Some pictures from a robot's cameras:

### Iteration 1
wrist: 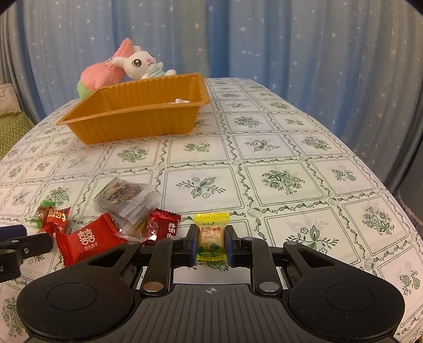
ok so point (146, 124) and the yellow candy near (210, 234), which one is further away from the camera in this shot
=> point (146, 124)
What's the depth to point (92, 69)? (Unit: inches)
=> 17.5
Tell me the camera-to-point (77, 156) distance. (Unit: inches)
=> 11.4
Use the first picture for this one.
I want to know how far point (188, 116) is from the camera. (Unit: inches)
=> 11.7
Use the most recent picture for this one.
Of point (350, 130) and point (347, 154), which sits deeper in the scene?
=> point (350, 130)

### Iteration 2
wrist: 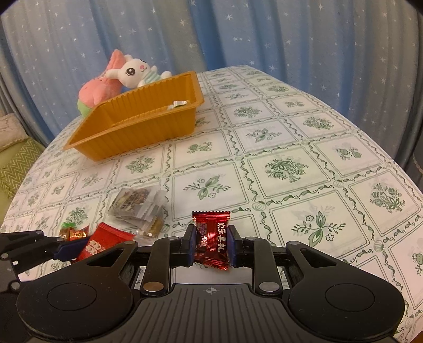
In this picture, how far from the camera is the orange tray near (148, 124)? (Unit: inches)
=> 11.6
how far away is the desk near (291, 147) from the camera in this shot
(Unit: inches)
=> 10.1
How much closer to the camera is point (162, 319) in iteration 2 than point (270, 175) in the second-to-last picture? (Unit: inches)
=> 7.8
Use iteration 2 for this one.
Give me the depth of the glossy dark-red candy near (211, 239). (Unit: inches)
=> 5.4
